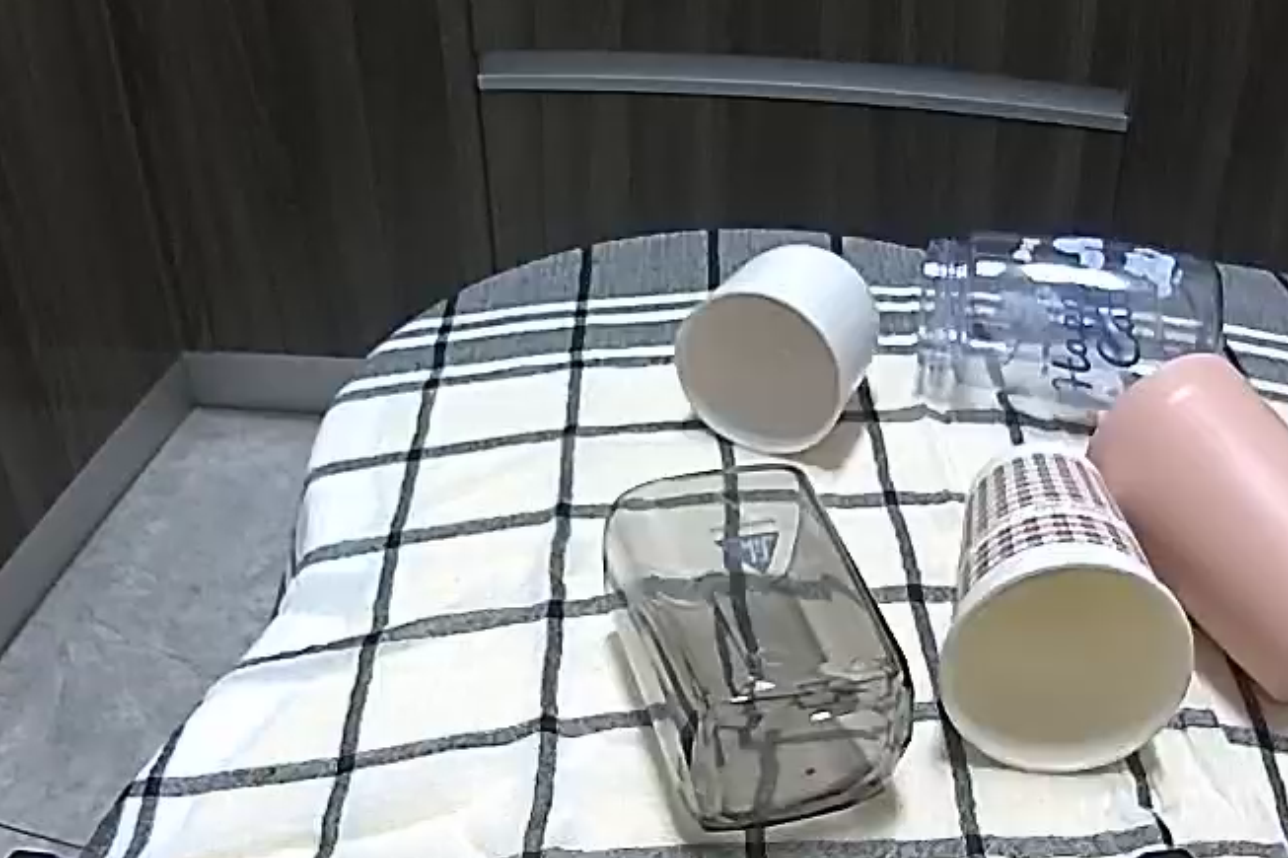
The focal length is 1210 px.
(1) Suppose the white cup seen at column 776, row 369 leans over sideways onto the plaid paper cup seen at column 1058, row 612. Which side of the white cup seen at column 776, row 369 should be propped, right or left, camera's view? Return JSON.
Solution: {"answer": "right"}
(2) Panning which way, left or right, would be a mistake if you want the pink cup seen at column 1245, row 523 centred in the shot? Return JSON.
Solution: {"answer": "left"}
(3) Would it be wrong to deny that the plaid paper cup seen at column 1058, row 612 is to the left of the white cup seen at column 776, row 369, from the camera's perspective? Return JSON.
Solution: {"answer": "no"}
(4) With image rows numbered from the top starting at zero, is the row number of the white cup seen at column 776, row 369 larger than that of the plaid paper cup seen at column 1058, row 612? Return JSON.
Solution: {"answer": "no"}
